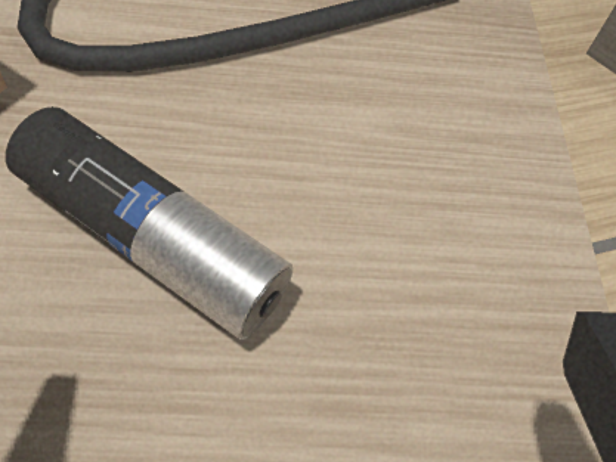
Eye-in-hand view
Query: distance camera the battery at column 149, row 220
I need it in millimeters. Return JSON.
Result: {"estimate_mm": 127}
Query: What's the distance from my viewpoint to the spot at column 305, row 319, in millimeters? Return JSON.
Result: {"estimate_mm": 139}
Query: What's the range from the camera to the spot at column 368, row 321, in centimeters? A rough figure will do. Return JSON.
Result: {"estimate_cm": 14}
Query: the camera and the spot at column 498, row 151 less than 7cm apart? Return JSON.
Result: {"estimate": false}
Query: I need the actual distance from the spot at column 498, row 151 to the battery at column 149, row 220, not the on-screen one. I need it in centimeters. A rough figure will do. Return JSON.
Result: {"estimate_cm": 9}
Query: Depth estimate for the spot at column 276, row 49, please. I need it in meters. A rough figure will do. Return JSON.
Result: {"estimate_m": 0.18}
